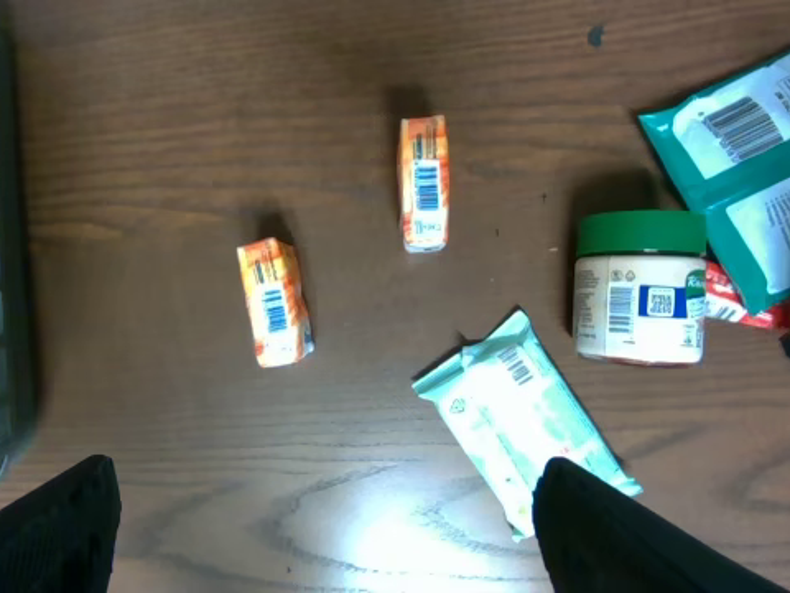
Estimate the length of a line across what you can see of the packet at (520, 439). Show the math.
True size ≈ 7.4 cm
Edges: (478, 468), (577, 402)
Apparent size = √((577 - 478)² + (468 - 402)²) = 119 px
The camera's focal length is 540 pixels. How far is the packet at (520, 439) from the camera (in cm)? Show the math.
Depth = focal length × true size / apparent size = 540 × 7.4 / 119 = 33.6 cm
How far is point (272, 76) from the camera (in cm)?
36.9
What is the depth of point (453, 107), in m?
0.358
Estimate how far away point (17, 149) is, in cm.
38.4
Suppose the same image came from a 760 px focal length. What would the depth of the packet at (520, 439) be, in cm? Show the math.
Depth = focal length × true size / apparent size = 760 × 7.4 / 119 = 47.3 cm
